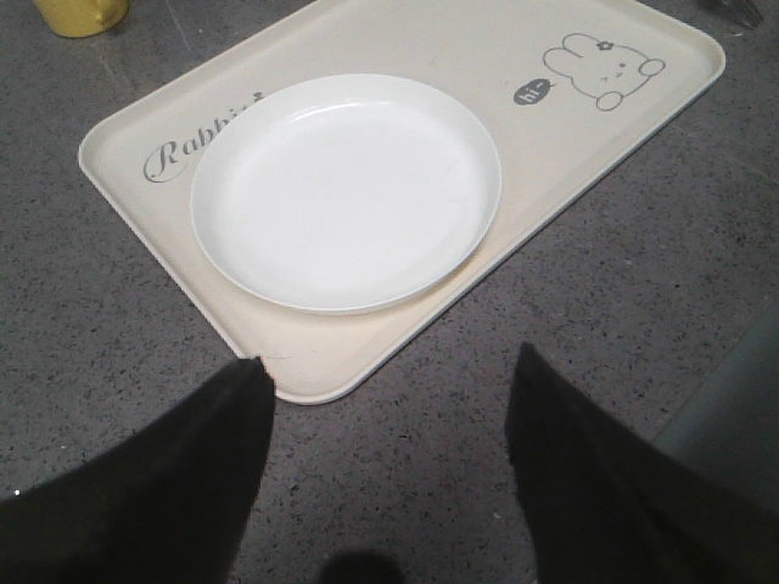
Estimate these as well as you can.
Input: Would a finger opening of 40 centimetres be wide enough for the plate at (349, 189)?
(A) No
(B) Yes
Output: (B) Yes
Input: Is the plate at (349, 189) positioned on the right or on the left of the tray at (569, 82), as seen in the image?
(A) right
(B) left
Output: (B) left
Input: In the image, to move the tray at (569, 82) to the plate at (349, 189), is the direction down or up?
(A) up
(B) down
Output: (B) down
